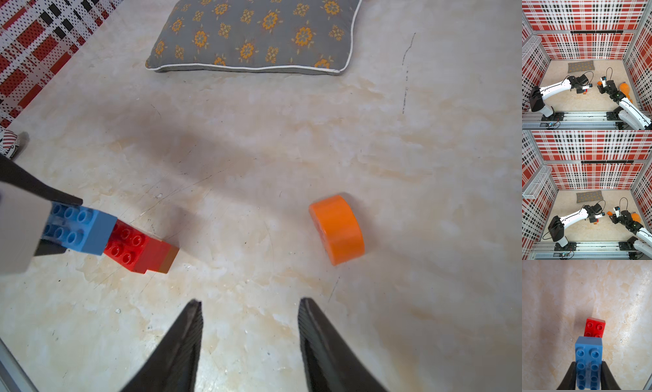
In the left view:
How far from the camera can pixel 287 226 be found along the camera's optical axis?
262 millimetres

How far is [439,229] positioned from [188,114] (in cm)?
37.1

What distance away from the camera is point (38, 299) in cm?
28.4

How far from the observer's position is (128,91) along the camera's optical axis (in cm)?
43.0

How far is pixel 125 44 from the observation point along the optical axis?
506mm

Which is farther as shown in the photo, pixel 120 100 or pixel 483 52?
pixel 120 100

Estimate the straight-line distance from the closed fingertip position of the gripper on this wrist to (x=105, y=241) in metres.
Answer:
0.148

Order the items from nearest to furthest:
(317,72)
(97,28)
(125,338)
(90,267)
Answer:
(125,338)
(90,267)
(317,72)
(97,28)

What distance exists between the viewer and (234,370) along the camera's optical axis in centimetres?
21.5

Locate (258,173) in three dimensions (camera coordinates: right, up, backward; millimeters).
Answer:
(-4, 29, -297)

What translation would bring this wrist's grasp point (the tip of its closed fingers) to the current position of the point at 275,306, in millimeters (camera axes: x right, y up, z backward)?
(20, -57, -136)

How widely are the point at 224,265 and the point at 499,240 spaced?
27.1cm

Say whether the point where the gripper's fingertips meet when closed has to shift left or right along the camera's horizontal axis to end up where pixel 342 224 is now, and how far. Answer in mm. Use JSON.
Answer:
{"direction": "right", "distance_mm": 83}

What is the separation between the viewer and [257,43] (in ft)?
1.134

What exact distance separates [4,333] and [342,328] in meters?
0.426

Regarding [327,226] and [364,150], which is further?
[364,150]

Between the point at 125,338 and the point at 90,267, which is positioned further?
the point at 90,267

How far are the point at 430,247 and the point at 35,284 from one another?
49.8cm

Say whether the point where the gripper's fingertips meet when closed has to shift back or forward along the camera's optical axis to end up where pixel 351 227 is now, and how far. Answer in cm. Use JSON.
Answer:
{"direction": "forward", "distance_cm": 11.9}

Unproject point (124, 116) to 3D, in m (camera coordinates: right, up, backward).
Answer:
(-0.262, 0.141, -0.400)

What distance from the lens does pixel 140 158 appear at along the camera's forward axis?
0.350m

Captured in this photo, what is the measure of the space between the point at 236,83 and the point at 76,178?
319 millimetres

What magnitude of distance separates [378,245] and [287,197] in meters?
0.108

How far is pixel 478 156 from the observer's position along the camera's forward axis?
0.835 feet

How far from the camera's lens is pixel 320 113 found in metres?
0.317

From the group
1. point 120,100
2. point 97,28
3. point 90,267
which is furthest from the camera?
point 97,28

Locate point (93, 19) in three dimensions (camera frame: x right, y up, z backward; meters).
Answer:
(-0.480, 0.469, -0.587)
